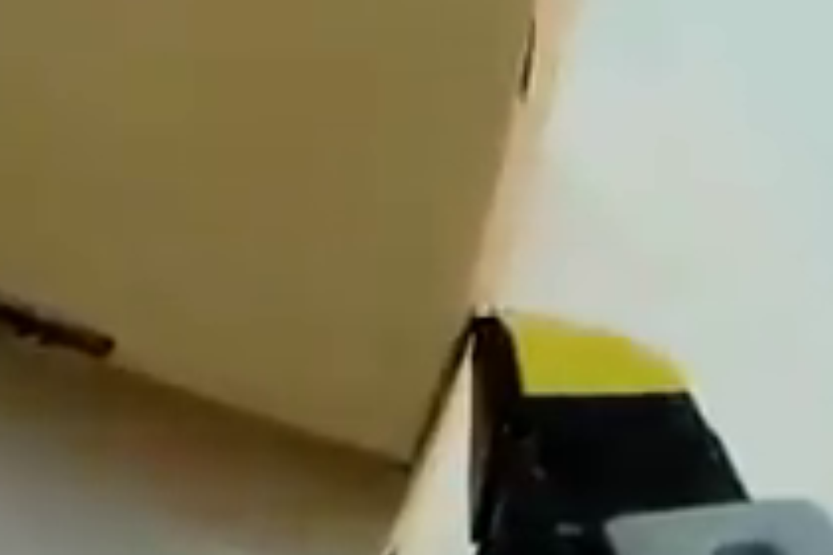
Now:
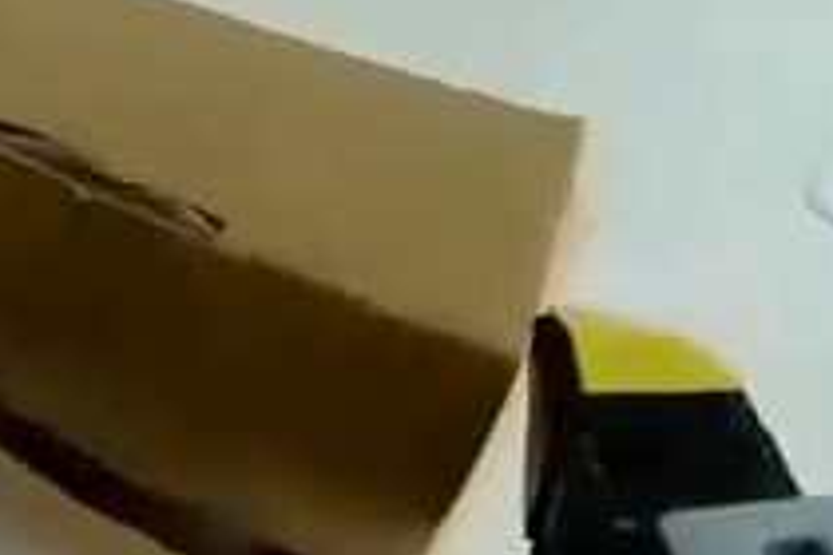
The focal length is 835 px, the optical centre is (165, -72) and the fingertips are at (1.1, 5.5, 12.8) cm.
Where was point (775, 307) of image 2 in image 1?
[794, 76]
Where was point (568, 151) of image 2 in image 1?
out of view
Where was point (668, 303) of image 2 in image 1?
[679, 84]
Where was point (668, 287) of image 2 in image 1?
[676, 67]
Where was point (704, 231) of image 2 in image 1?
[704, 7]
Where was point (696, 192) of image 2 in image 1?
out of view
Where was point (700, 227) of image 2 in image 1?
[700, 3]
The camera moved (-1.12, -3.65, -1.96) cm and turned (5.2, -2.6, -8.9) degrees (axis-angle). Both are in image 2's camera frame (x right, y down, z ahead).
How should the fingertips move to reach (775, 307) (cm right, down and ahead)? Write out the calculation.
Match in image 1: (794, 76)
Lens distortion: too large to triangulate
Depth ~ 22.7 cm
Right of the camera ~ 22.9 cm
Down from the camera ~ 14.2 cm
From the fingertips = (right, down, depth) - fingertips = (22.9, 14.2, 22.7) - (1.1, 5.5, 12.8) = (21.8, 8.7, 9.9) cm
Between the fingers? no
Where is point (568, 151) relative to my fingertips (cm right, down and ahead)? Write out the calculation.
Match in image 1: out of view, so can't triangulate
Depth ~ 14.8 cm
Right of the camera ~ 8.0 cm
Down from the camera ~ 4.4 cm
From the fingertips = (right, down, depth) - fingertips = (8.0, 4.4, 14.8) - (1.1, 5.5, 12.8) = (6.9, -1.1, 2.0) cm
Between the fingers? no
